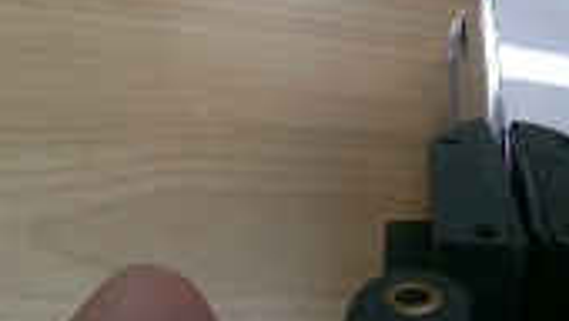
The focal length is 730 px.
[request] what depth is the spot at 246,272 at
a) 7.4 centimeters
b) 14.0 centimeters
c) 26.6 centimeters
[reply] b)
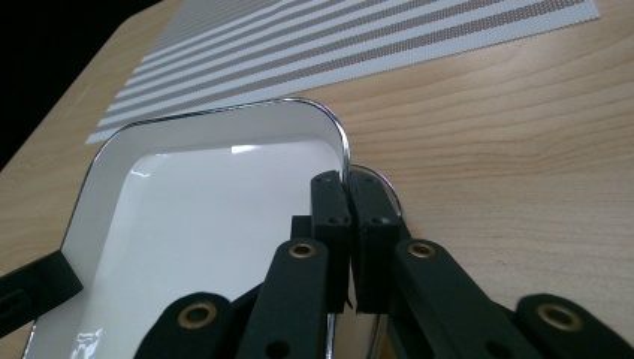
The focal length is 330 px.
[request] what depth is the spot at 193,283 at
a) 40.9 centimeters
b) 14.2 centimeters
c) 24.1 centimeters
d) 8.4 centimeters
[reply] b)
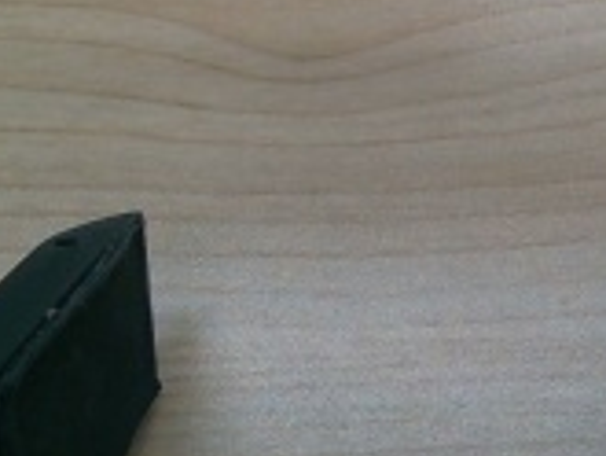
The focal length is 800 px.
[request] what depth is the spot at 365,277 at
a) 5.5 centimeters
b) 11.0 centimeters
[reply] b)
